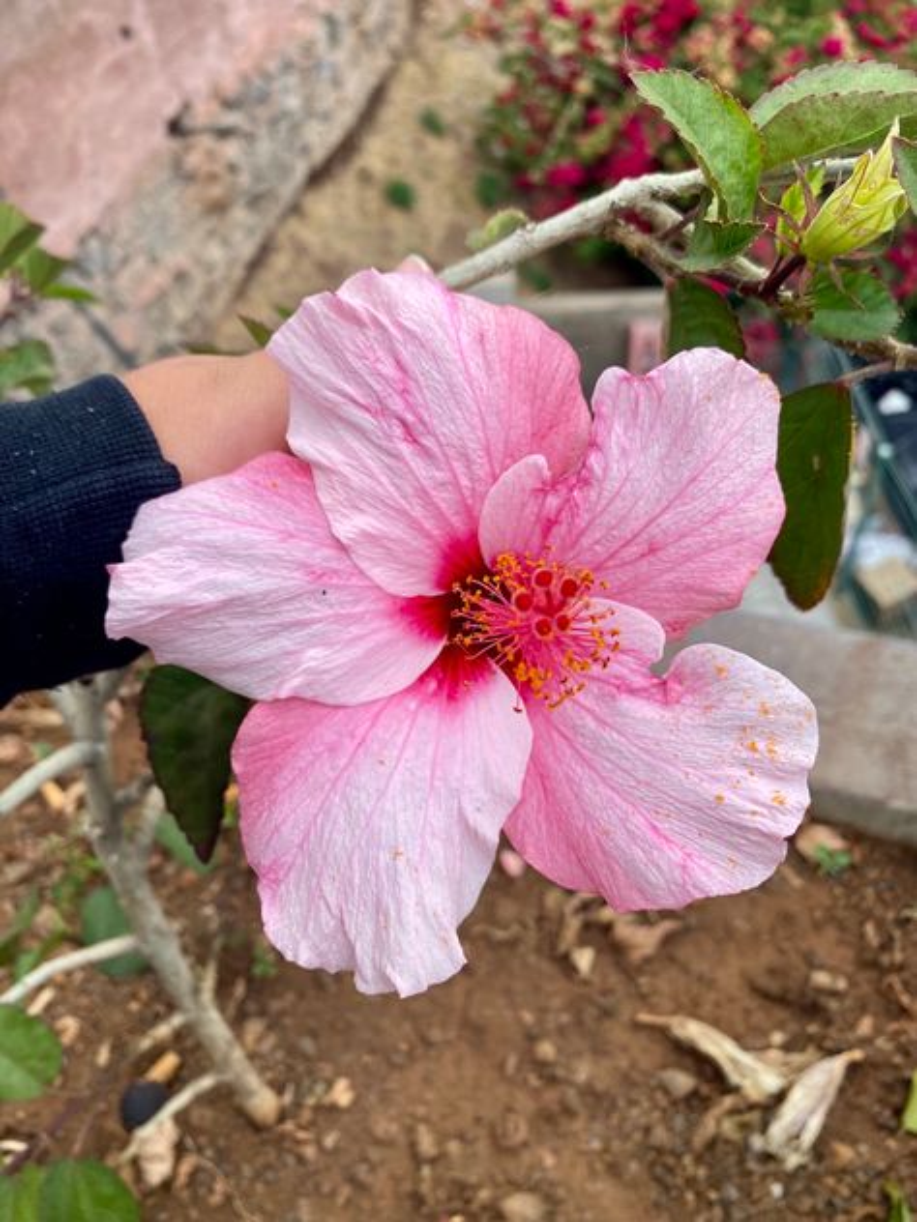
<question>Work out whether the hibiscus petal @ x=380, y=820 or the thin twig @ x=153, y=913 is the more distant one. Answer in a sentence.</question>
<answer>The thin twig is the more distant one.</answer>
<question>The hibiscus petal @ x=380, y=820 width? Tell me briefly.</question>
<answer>Approximately 2.4 inches.</answer>
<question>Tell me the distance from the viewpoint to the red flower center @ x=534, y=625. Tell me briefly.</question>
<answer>About 15.0 inches.</answer>
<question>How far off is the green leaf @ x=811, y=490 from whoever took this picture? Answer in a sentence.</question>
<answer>I'd estimate 17.2 inches.</answer>
